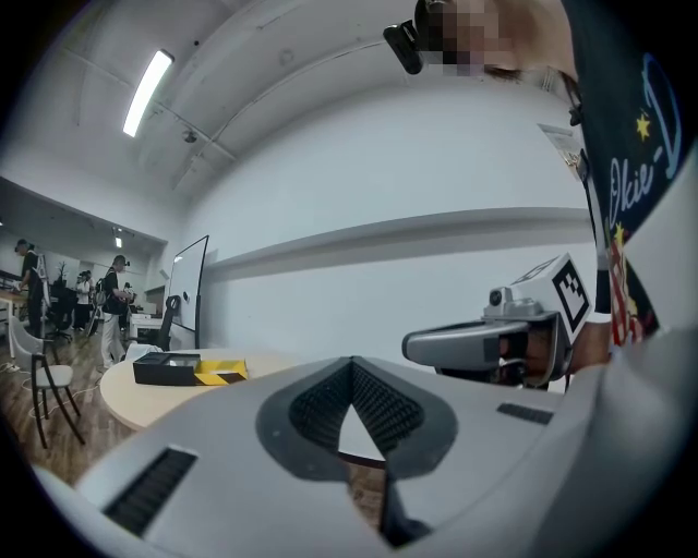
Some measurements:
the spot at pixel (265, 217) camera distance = 117 centimeters
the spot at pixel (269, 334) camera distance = 114 centimeters
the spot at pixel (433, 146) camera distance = 77 centimeters
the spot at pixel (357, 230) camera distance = 90 centimeters
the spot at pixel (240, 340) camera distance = 126 centimeters
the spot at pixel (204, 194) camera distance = 199 centimeters
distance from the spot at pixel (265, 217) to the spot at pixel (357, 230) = 78 centimeters
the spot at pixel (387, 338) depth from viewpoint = 84 centimeters
